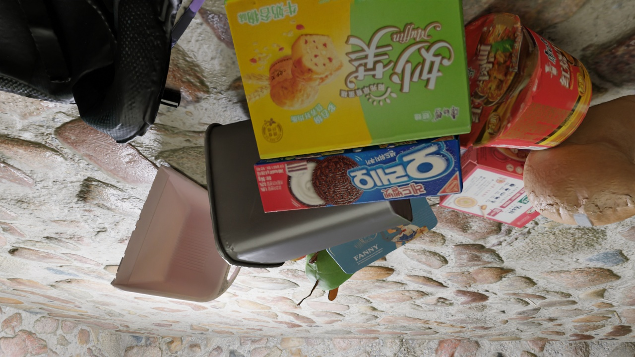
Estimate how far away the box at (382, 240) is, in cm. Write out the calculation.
Endpoints: (336, 263), (431, 207)
Actual size ~ 17.1 cm
Apparent size = sqrt((431 - 336)**2 + (263 - 207)**2) = 110 px
Focal length ~ 460 px
Distance = focal length * actual size / apparent size = 460 * 17.1 / 110 = 71.5 cm
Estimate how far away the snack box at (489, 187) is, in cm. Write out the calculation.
Endpoints: (439, 204), (531, 204)
Actual size ~ 12.4 cm
Apparent size = 531 - 439 = 92 px
Distance = focal length * actual size / apparent size = 460 * 12.4 / 92 = 62.0 cm
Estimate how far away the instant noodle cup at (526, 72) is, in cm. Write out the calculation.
Endpoints: (516, 15), (517, 149)
Actual size ~ 14.2 cm
Apparent size = sqrt((517 - 516)**2 + (149 - 15)**2) = 134 px
Distance = focal length * actual size / apparent size = 460 * 14.2 / 134 = 48.7 cm
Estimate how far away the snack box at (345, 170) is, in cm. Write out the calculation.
Endpoints: (258, 184), (461, 164)
Actual size ~ 21.0 cm
Apparent size = sqrt((461 - 258)**2 + (184 - 164)**2) = 204 px
Distance = focal length * actual size / apparent size = 460 * 21.0 / 204 = 47.4 cm
